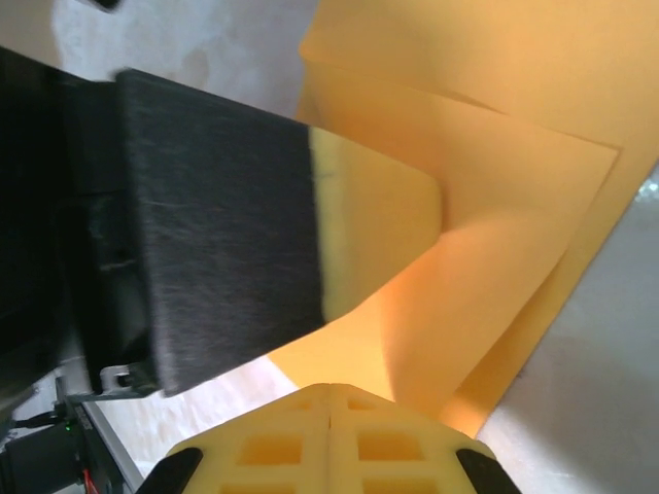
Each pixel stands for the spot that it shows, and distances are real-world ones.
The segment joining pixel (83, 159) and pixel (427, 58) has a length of 0.073 m.
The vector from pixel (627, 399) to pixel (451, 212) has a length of 0.048 m.
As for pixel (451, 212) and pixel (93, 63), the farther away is pixel (93, 63).
